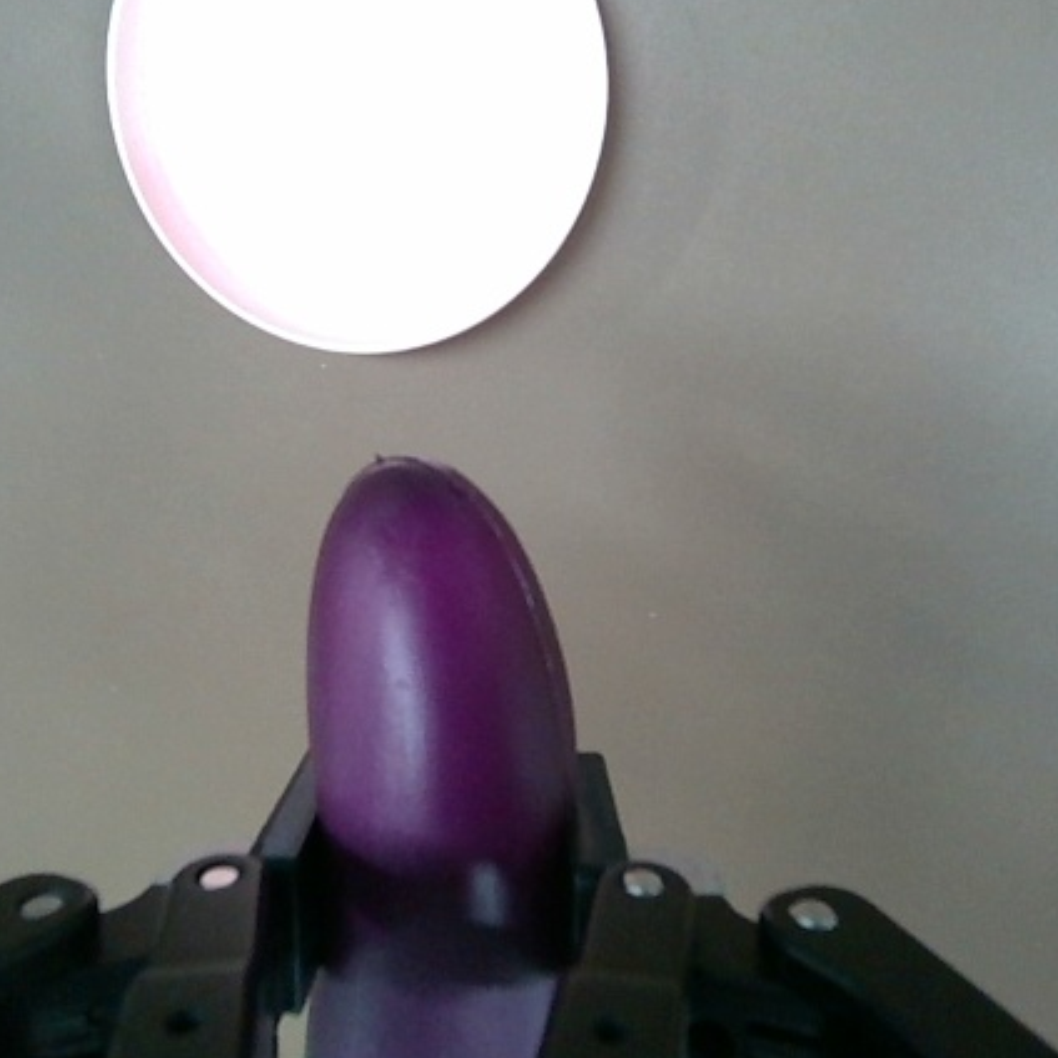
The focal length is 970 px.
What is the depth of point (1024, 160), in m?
0.363
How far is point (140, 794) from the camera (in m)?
0.516
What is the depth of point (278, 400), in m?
0.436
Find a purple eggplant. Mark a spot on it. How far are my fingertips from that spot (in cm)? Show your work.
Where the fingertips would meet: pixel (453, 840), depth ~ 16.4 cm
Purple eggplant: pixel (437, 677), depth ~ 12.2 cm
Ahead = object depth - fingertip depth = 12.2 - 16.4 = -4.2 cm
Right of the fingertips ~ 0.1 cm
Down from the fingertips ~ -3.7 cm
Straight-line distance = sqrt(ahead**2 + right**2 + down**2) = sqrt((-4.2)**2 + 0.1**2 + (-3.7)**2) = 5.6 cm
